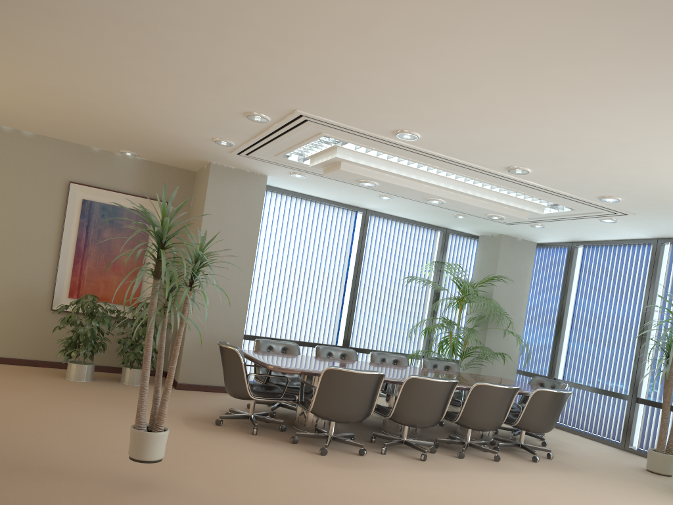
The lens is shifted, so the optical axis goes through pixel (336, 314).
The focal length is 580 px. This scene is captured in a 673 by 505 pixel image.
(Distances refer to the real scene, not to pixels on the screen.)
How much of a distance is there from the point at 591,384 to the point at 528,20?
7.11 metres

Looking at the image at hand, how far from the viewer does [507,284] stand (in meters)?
9.97

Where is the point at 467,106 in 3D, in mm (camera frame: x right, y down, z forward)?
(984, -1555, 4350)

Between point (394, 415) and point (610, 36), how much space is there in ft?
12.6

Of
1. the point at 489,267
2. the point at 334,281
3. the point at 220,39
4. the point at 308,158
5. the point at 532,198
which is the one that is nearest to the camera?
the point at 220,39

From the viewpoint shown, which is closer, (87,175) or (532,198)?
(532,198)

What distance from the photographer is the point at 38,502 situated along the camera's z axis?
3.44 m

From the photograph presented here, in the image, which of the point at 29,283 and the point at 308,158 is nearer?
the point at 308,158

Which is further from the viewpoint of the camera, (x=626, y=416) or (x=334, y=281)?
(x=334, y=281)

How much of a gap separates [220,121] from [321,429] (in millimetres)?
3271

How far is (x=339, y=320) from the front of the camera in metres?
9.53

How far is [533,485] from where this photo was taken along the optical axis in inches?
219

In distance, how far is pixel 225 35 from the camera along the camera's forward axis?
376 cm

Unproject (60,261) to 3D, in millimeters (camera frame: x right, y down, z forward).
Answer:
(-3689, -706, 7755)

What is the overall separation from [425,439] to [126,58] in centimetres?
502

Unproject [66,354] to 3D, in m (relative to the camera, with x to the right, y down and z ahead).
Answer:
(-3.31, 0.49, 7.10)

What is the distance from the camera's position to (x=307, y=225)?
9154 millimetres

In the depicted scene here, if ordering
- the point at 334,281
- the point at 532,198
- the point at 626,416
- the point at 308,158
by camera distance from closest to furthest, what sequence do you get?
the point at 308,158 < the point at 532,198 < the point at 626,416 < the point at 334,281

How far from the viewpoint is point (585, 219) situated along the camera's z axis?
758 cm

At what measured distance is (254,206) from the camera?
26.0 feet

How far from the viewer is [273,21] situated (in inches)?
136

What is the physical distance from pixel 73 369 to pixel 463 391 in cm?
495

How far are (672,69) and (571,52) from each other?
1.93ft
